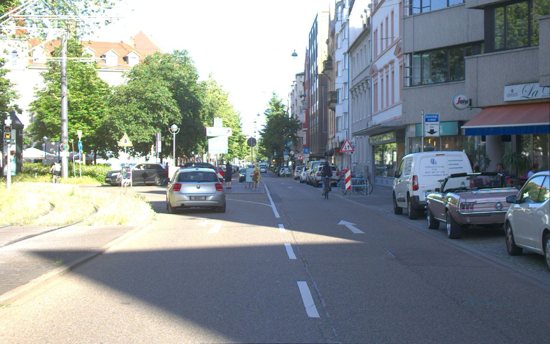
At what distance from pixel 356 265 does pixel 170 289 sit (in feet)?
13.4

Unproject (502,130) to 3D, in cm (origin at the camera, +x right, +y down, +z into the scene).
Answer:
(833, -139, 3571)

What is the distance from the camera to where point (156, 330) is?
29.3ft

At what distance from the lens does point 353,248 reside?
1784 cm

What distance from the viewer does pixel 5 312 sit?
33.0 ft

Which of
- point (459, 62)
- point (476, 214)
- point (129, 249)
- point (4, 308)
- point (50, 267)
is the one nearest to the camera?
point (4, 308)

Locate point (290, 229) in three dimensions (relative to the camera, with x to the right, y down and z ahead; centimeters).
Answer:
(38, 136, 2204)

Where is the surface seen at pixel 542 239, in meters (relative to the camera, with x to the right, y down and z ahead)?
(4.10, 1.07, 14.93)

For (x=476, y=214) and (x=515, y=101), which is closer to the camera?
(x=476, y=214)

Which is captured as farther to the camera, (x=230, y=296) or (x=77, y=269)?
(x=77, y=269)

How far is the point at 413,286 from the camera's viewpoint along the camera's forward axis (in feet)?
41.1

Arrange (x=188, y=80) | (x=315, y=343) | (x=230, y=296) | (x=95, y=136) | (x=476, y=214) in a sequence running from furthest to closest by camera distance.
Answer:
(x=95, y=136) > (x=188, y=80) > (x=476, y=214) > (x=230, y=296) > (x=315, y=343)

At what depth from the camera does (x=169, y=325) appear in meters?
9.11

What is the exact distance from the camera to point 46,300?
35.3ft

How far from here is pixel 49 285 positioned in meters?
12.2

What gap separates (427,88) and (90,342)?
4676 cm

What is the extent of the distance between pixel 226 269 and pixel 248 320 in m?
4.53

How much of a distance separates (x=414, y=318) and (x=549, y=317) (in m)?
1.45

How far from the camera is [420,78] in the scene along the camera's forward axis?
55.4m

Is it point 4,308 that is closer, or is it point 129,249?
point 4,308

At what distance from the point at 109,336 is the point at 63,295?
2.73 meters

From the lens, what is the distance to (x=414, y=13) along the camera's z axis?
5765 centimetres

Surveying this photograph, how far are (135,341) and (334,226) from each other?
49.6 ft
